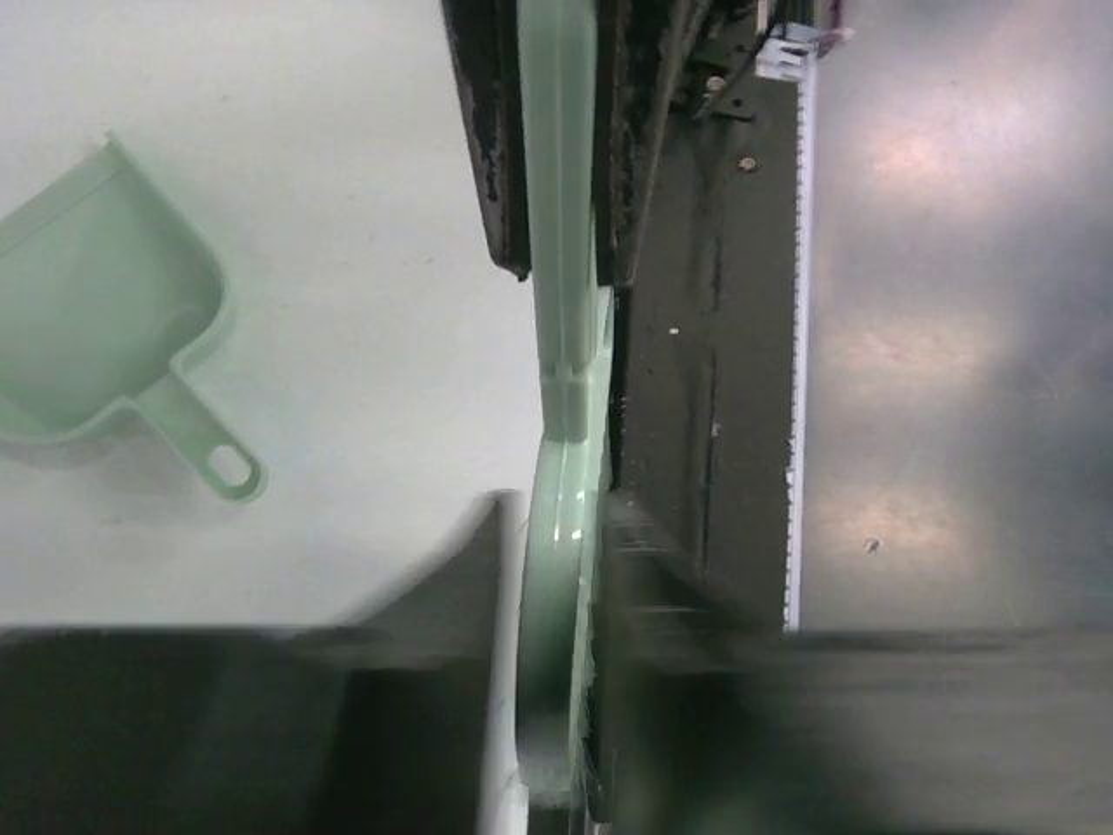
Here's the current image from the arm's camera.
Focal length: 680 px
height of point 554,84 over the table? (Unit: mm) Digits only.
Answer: 333
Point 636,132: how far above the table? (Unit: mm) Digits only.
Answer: 326
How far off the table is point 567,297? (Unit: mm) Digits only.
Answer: 310
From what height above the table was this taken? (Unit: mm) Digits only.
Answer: 404
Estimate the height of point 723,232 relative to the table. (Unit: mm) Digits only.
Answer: 0
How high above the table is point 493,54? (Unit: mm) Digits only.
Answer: 331
